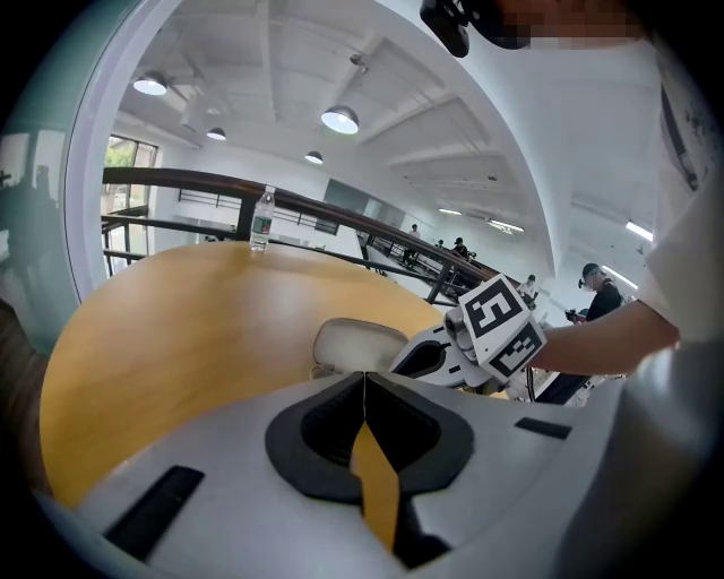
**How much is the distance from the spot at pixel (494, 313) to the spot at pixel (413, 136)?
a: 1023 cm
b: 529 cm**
b

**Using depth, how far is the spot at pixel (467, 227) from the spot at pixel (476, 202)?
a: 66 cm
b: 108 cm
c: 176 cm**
b

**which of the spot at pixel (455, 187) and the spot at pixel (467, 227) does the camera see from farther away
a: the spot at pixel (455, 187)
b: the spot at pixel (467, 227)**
b

